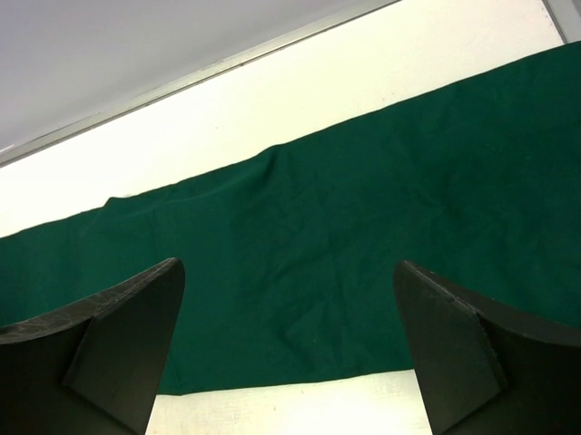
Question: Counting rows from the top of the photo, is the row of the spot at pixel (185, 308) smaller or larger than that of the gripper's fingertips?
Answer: Larger

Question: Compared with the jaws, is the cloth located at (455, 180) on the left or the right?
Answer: Right

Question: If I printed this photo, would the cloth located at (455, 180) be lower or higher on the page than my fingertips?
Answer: Higher

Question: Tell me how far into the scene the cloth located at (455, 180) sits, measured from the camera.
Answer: 389 mm

